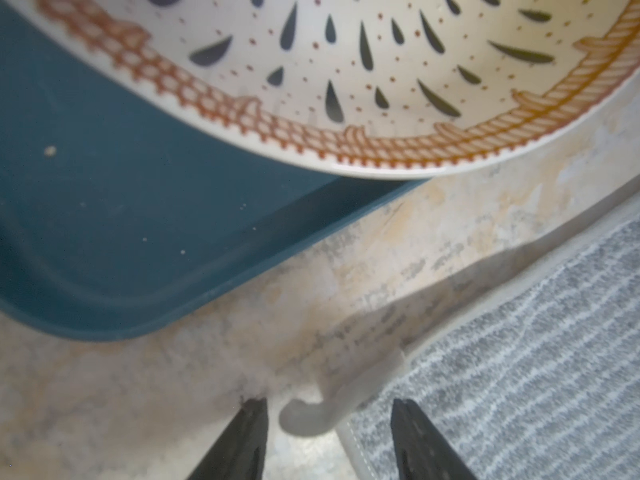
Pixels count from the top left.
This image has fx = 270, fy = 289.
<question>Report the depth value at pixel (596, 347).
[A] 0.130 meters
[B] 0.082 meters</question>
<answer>A</answer>
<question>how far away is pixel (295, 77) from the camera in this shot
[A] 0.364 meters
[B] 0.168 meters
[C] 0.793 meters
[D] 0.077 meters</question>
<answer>D</answer>
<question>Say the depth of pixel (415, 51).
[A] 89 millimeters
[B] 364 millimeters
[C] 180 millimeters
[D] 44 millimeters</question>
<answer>A</answer>
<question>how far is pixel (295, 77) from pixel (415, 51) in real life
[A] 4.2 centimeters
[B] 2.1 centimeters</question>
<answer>A</answer>
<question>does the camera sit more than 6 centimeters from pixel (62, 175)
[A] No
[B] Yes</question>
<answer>B</answer>
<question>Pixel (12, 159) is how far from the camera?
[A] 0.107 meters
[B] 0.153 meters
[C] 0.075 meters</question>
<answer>C</answer>
